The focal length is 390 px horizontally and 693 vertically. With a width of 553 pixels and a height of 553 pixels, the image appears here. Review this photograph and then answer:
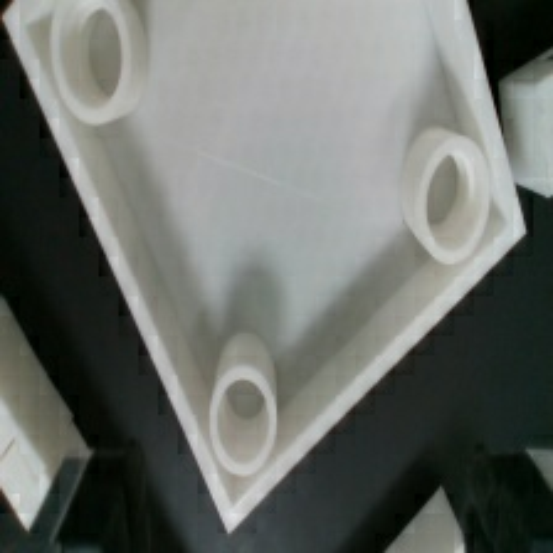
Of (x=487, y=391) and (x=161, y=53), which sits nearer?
(x=161, y=53)

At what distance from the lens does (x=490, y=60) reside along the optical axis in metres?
0.191

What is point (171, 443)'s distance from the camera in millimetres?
214

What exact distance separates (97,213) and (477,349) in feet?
0.643

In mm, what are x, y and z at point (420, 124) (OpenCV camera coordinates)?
(68, -40, 189)

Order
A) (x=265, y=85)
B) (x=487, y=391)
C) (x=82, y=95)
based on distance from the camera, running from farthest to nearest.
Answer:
(x=487, y=391), (x=265, y=85), (x=82, y=95)

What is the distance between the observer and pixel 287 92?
185mm

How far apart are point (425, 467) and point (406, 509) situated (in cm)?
1.8

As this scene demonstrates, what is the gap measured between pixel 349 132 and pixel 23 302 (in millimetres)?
170

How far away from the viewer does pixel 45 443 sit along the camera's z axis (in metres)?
0.191

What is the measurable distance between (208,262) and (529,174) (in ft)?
0.502

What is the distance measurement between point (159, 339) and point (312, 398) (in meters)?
0.076

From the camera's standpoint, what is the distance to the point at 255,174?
0.190 metres

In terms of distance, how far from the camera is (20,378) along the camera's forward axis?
0.190 m

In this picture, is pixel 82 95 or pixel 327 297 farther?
pixel 327 297

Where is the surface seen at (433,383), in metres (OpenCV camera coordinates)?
(0.084, 0.035, 0.216)

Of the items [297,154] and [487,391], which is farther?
[487,391]

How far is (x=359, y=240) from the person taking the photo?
19.7cm

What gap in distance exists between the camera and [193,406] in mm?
182

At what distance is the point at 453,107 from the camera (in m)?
0.188

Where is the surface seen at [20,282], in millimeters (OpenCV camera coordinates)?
(-130, 3, 196)

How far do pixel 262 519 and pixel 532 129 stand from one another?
7.02 inches

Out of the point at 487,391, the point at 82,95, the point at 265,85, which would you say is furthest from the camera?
the point at 487,391
